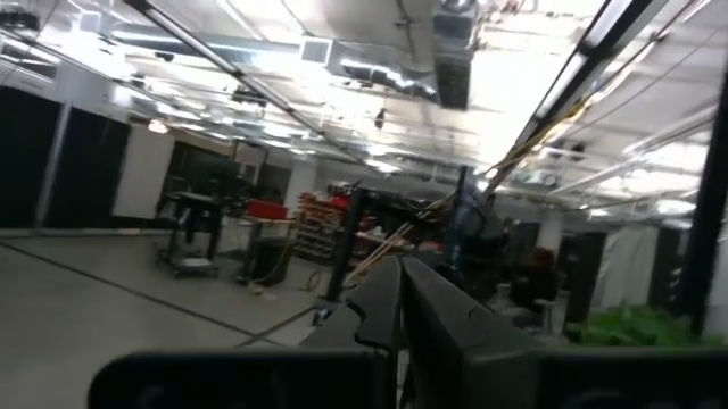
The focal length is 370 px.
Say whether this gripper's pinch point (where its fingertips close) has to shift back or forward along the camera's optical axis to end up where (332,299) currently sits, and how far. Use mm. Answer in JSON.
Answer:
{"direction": "forward", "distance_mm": 1147}

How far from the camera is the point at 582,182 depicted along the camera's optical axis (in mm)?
4925

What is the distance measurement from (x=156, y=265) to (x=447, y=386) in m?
4.99

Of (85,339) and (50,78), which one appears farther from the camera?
(50,78)

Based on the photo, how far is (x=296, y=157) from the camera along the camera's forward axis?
552.1 centimetres

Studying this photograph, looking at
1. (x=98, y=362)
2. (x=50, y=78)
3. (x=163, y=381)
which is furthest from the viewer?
(x=50, y=78)

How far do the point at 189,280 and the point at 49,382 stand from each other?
216.5cm

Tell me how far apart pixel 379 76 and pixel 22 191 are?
4168 mm

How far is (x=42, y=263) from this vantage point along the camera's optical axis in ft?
11.71

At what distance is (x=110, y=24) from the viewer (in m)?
3.79

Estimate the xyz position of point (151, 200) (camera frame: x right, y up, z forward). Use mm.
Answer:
(-3162, 116, 5372)

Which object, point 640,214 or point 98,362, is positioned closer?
point 98,362

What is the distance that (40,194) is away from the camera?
423.6 cm

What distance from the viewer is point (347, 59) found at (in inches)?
150.15

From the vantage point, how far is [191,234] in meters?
4.69

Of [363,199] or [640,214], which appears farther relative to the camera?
[640,214]

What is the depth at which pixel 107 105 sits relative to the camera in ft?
15.73

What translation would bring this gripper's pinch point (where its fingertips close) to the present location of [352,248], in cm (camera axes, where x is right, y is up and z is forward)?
(-6.3, -11.8, 116.3)

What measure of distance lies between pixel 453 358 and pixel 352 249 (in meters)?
1.22

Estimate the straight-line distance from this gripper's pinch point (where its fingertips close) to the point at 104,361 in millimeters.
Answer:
2814

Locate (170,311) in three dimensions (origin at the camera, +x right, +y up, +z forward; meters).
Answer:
(-1.705, -0.895, 3.162)

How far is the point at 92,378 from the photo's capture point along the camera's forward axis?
2041 mm

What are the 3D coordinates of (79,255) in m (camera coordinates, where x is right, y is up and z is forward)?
(-3.203, -0.519, 4.049)

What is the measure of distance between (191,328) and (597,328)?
306.1cm

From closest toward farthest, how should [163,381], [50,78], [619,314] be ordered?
[163,381]
[619,314]
[50,78]

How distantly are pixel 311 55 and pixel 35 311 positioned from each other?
3143 millimetres

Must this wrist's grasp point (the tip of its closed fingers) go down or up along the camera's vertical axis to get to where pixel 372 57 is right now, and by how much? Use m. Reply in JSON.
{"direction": "up", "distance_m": 1.596}
